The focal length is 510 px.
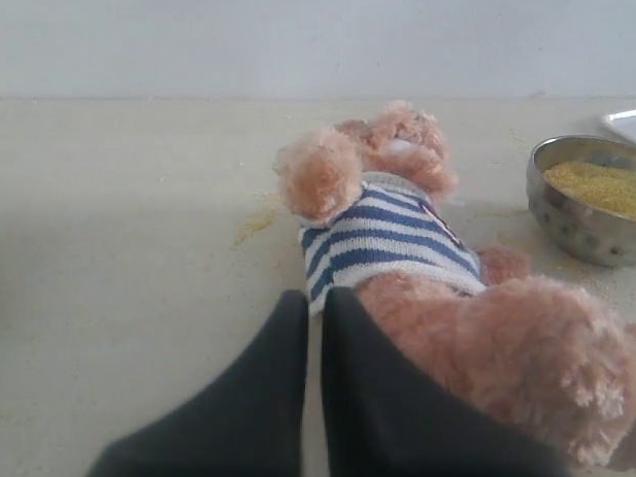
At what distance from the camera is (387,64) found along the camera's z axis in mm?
645

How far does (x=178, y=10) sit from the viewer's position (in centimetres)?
58.2

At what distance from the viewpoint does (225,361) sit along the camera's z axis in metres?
0.329

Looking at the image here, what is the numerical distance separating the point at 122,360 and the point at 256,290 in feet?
0.333

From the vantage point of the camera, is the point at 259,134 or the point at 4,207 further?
the point at 259,134

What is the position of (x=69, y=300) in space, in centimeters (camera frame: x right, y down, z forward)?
(-17.8, 4.4, 36.9)

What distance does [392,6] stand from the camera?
596 mm

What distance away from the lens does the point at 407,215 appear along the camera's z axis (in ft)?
0.943

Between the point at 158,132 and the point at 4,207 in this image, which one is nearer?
the point at 4,207

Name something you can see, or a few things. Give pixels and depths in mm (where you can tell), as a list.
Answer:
- teddy bear (423,268)
- bowl (588,209): 361 mm

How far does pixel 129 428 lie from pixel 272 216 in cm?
21.5

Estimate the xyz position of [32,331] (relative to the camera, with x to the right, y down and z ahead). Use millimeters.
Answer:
(-191, 62, 346)

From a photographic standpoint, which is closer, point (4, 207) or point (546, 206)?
point (546, 206)

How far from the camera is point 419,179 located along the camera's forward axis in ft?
1.056

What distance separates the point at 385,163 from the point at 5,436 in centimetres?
26.9

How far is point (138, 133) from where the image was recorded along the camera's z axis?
1.901 feet

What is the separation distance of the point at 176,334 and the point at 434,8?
0.486 metres

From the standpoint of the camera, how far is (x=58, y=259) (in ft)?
1.325
